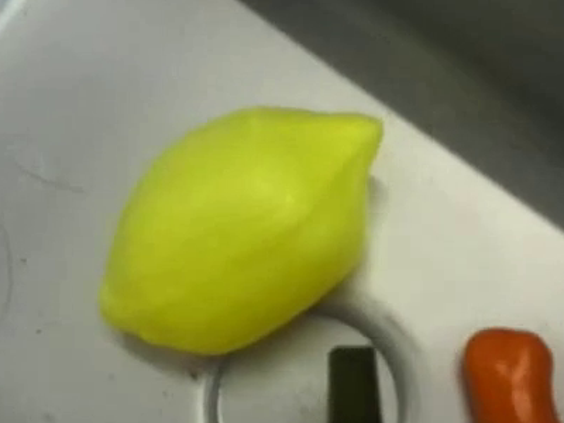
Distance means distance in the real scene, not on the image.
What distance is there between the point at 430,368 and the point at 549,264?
32 millimetres

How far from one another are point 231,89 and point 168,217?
4.4 centimetres

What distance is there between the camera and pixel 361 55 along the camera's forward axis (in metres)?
0.218

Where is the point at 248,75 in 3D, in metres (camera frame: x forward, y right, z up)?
(0.219, -0.007, 0.028)

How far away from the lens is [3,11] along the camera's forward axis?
9.01 inches

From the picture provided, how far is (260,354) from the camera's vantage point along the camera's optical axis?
0.210 m

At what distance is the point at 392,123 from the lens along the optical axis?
0.216 metres

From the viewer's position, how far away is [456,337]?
0.207 metres

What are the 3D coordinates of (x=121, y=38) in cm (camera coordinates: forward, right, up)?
(22.4, -3.3, 3.6)

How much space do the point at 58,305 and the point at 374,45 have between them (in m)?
0.084

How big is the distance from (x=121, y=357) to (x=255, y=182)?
5.4cm

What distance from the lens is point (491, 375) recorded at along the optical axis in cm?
18.6

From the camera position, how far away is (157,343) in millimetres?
198

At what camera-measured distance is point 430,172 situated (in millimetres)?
213

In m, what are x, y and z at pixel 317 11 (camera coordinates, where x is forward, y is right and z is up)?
(0.219, 0.008, 0.041)

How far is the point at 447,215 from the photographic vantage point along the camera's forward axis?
21.1cm
